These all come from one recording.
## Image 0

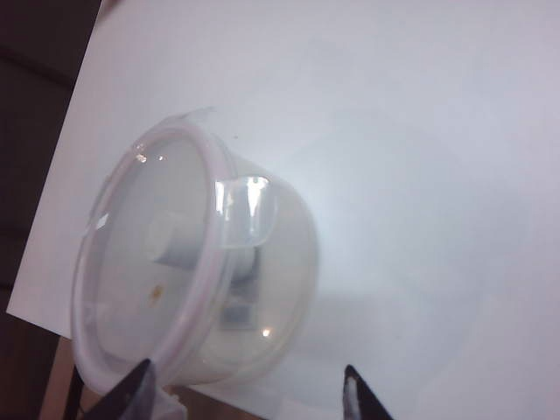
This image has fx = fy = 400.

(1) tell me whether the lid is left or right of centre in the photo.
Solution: Left.
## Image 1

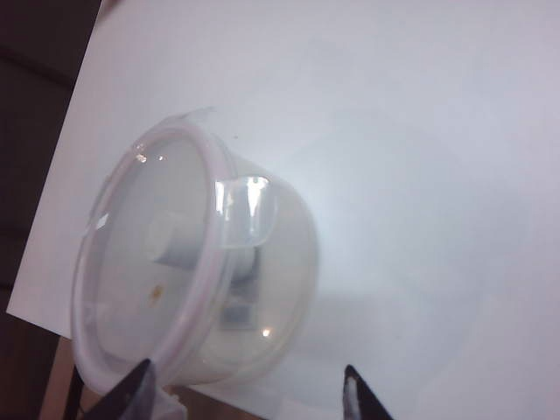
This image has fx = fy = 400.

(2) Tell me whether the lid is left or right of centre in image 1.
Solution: Left.
